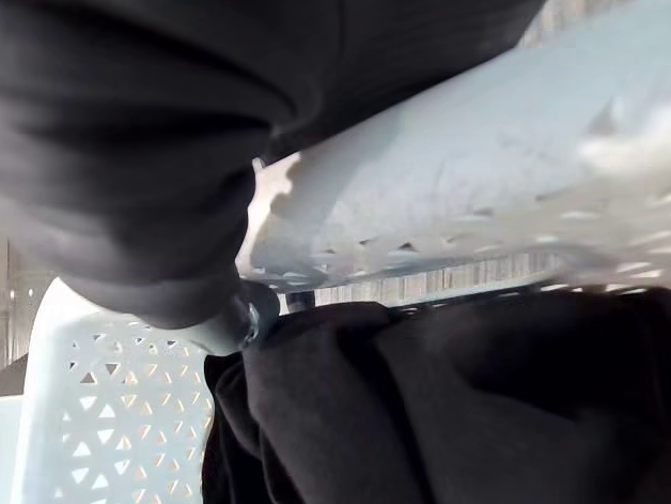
Question: How far is the point at column 328, row 223 from me, looking through this camera?
Answer: 8.5 cm or so.

Question: Checking: how far is the point at column 536, row 232 from my camera right now?
Answer: Roughly 6.9 cm from the viewpoint.

Question: When you look at this picture and think about how far things are from the camera, which would you say is nearer, the point at column 129, row 487 or the point at column 611, row 150?
Answer: That would be the point at column 611, row 150.

Question: For this image, is the camera closer to the point at column 237, row 359 or not, when compared with the point at column 303, row 72? (Y/N)
Answer: N.

